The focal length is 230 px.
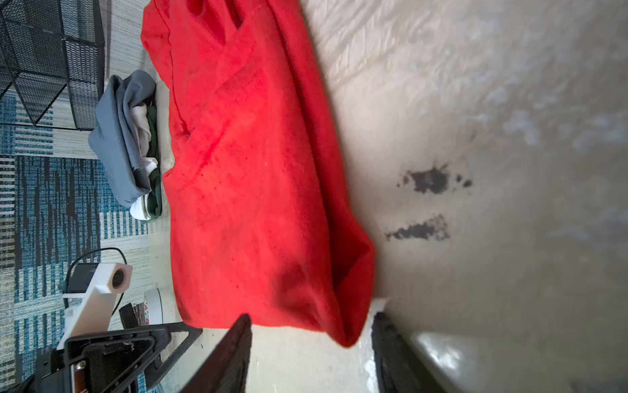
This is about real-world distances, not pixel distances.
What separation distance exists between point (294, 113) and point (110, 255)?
78.1 centimetres

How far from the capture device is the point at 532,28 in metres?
0.061

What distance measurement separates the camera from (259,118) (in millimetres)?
135

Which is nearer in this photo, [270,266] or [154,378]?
[270,266]

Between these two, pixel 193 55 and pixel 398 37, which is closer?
pixel 398 37

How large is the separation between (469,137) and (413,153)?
0.059 ft

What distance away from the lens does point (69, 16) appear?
16.58 inches

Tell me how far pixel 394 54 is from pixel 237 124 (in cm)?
10.0

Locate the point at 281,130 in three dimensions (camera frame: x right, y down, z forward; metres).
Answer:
(-0.015, -0.028, 0.103)

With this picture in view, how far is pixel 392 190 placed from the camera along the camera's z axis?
92 mm

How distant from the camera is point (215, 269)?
168 millimetres

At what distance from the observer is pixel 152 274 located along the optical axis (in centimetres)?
59.0

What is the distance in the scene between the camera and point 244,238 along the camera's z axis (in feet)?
0.435

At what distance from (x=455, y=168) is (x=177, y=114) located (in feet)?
0.957

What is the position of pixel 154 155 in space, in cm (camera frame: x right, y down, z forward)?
(-32.2, -7.7, 45.7)

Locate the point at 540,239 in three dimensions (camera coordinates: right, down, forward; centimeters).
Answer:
(6.1, 1.1, 6.1)

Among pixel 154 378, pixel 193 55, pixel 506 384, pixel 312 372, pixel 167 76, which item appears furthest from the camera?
pixel 167 76

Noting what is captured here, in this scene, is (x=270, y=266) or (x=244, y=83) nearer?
(x=270, y=266)

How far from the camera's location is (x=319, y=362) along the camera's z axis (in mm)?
129

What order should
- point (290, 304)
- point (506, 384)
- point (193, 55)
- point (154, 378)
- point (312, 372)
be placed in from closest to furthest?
point (506, 384) → point (290, 304) → point (312, 372) → point (193, 55) → point (154, 378)

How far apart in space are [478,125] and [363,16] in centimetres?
6.6

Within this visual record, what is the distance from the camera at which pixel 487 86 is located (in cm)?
6.8

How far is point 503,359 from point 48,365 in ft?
1.092
